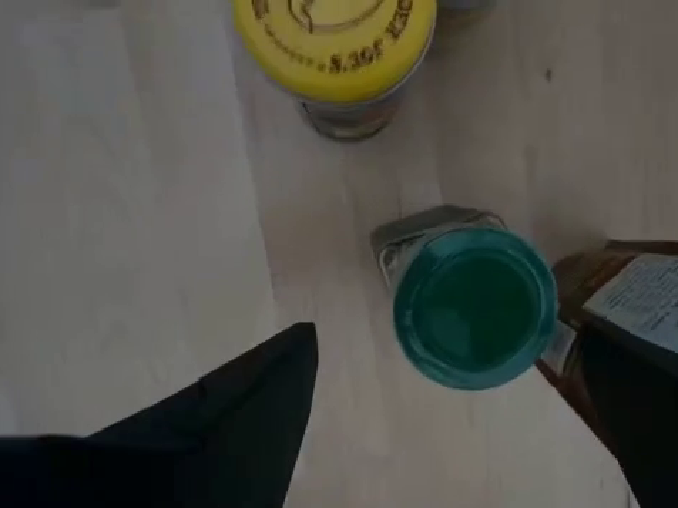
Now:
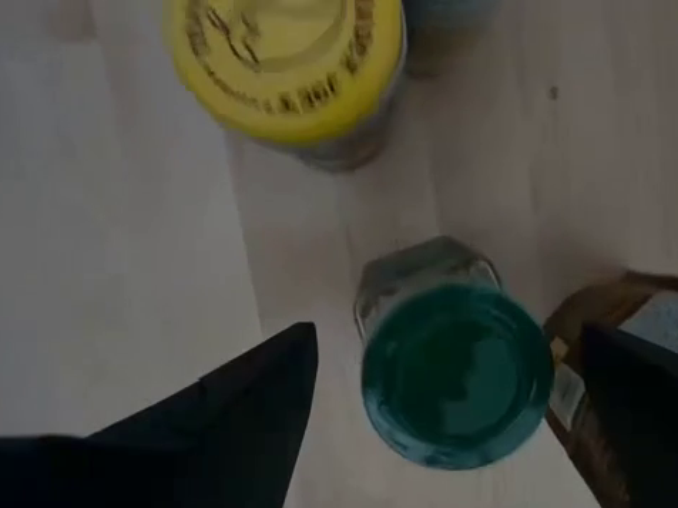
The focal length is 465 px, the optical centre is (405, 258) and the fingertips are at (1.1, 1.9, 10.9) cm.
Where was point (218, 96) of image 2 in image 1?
[275, 53]
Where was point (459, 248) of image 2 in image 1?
[465, 210]
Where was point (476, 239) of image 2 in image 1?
[477, 206]
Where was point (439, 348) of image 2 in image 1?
[463, 281]
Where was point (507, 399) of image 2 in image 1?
[522, 323]
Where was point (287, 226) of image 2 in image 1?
[298, 195]
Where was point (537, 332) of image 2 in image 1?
[545, 269]
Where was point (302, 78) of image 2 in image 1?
[352, 42]
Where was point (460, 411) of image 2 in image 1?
[482, 336]
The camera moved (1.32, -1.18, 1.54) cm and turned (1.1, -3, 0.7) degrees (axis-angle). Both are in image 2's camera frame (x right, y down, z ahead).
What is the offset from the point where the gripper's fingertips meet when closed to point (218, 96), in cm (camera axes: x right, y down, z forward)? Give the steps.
In image 1: (275, 53)
Lens distortion: small
Corrected for the turn = (275, 53) rotated by (-1.1, 3, -0.7) degrees = (299, 68)
Parallax in x = 299 - 218 = 81 px
Pixels from centre = 299 - 405 = -106 px
Depth = (focal length × move right - pixels from centre × move ahead) / parallax = (465 × 1.32 - (-106) × 1.54) / 81 = (613.8 - (-163.24)) / 81 = 777.04 / 81 = 9.6 cm
Right of the camera = (x - centre x) × depth / focal length = (218 - 405) × 9.6 / 465 = -3.9 cm
Down from the camera = (y - centre y) × depth / focal length = (96 - 258) × 9.6 / 465 = -3.3 cm
Offset = (right, down, depth) - fingertips = (-3.9, -3.3, 9.6) - (1.1, 1.9, 10.9) = (-5.0, -5.2, -1.3) cm
Would closing now pinch that exact spot? no
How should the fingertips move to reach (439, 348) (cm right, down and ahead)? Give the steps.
In image 1: (463, 281)
Lens distortion: small
Corrected for the turn = (463, 281) rotated by (-1.1, 3, -0.7) degrees = (488, 289)
Parallax in y = 289 - 348 = -59 px
Pixels from centre = 289 - 258 = 31 px
Depth = (focal length × move down - pixels from centre × move ahead) / parallax = (465 × (-1.18) - 31 × 1.54) / (-59) = (-548.7 - 47.74) / (-59) = -596.44 / (-59) = 10.1 cm
Right of the camera = (x - centre x) × depth / focal length = (439 - 405) × 10.1 / 465 = 0.7 cm
Down from the camera = (y - centre y) × depth / focal length = (348 - 258) × 10.1 / 465 = 2.0 cm
Offset = (right, down, depth) - fingertips = (0.7, 2.0, 10.1) - (1.1, 1.9, 10.9) = (-0.4, 0.1, -0.8) cm
Would closing now pinch that exact spot? yes
